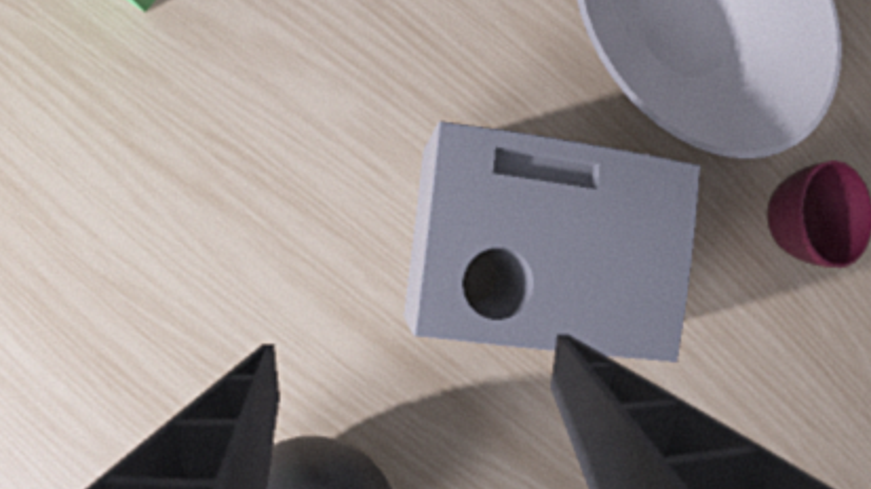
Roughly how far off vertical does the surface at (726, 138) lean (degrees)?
45
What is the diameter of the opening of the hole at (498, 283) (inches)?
0.9
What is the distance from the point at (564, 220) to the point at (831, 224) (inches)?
6.8
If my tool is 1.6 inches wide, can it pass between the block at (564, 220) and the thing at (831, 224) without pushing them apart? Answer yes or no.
yes
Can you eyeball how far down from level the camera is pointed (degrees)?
84
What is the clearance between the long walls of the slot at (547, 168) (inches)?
0.4
